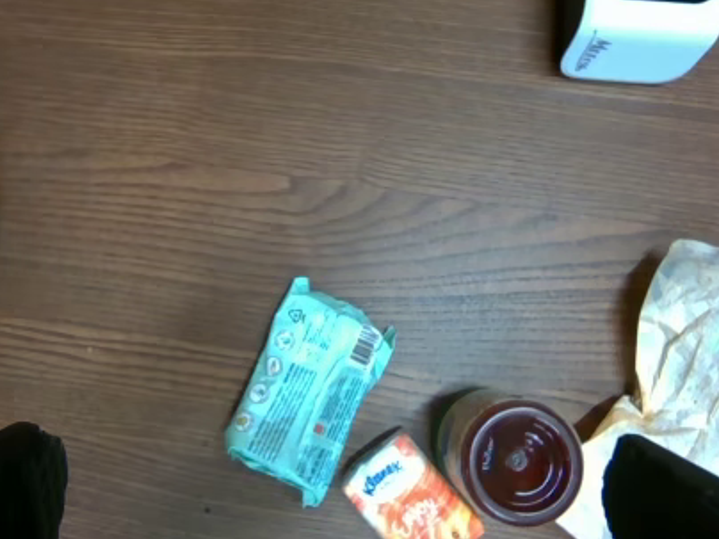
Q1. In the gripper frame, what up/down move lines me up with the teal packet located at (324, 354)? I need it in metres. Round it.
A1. 0.15 m down.

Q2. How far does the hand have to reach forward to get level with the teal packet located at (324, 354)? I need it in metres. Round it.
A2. 0.23 m.

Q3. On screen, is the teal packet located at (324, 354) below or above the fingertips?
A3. Above.

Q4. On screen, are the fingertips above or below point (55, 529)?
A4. Above.

